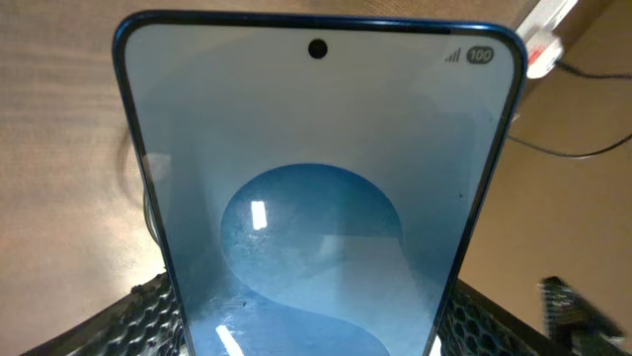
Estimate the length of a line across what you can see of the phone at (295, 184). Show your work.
Real span ~ 7.6 cm
Endpoints: (144, 181), (485, 190)
Span in pixels = sqrt((485 - 144)**2 + (190 - 181)**2) = 341 px
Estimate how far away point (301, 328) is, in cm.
9.2
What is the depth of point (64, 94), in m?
0.138
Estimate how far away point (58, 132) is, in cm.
14.7
